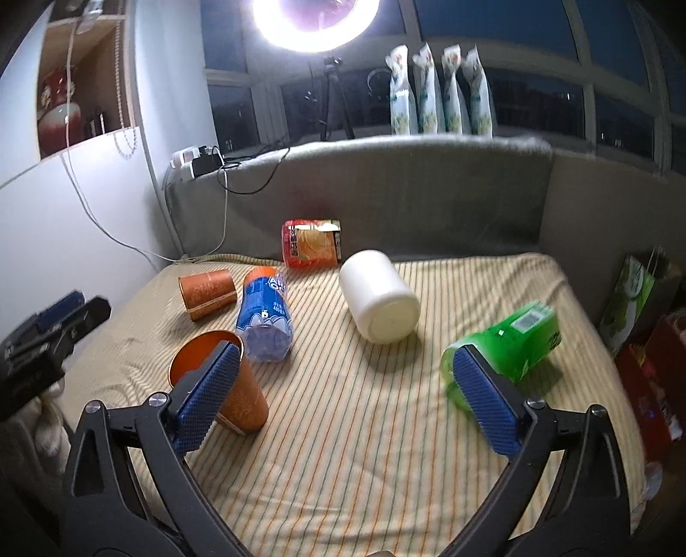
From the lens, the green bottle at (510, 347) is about 175 millimeters away.
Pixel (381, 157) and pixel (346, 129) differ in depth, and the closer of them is pixel (381, 157).
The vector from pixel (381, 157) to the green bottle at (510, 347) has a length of 347 millimeters.
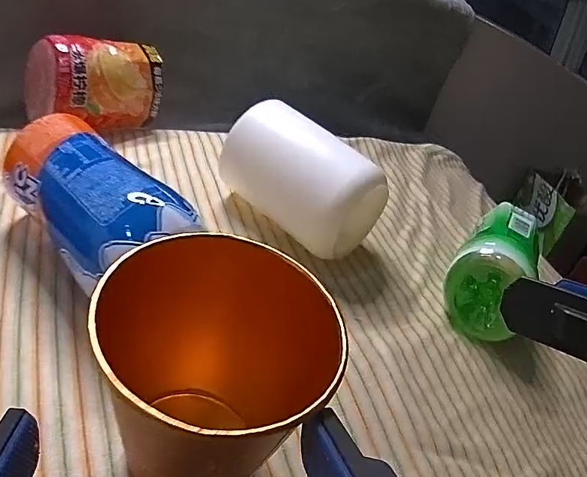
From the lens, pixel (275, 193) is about 288 millimeters away.
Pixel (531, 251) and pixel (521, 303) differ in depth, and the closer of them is pixel (521, 303).
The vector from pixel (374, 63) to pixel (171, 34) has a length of 233 millimeters.
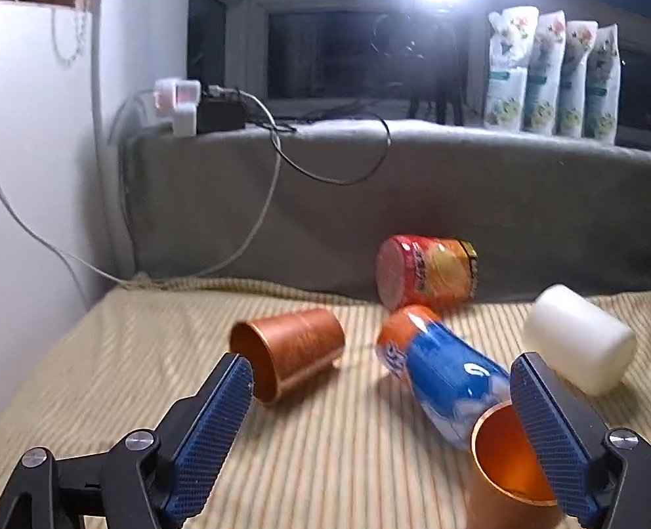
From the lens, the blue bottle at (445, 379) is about 265 millimeters away.
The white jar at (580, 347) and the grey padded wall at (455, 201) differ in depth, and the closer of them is the white jar.
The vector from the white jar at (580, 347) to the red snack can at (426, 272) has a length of 180 millimeters.
